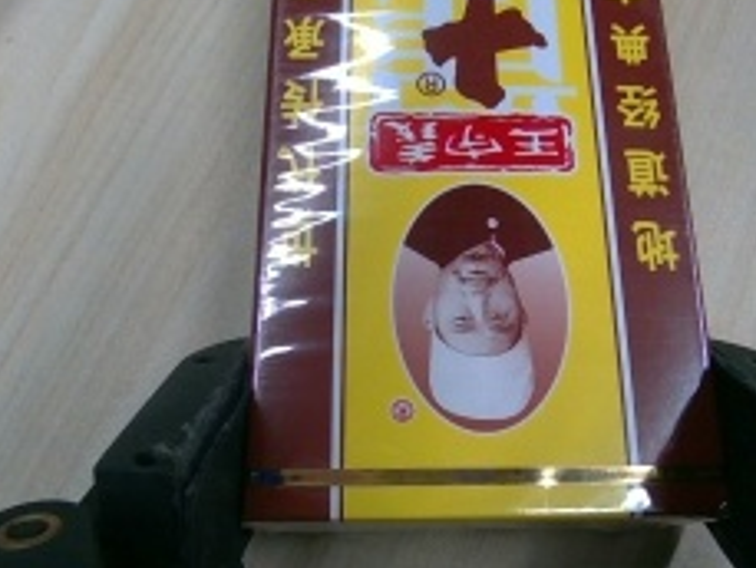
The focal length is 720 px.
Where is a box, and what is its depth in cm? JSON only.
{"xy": [483, 355], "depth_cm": 8.0}
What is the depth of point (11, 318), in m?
0.12
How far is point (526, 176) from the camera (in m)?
0.09
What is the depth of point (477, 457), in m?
0.08
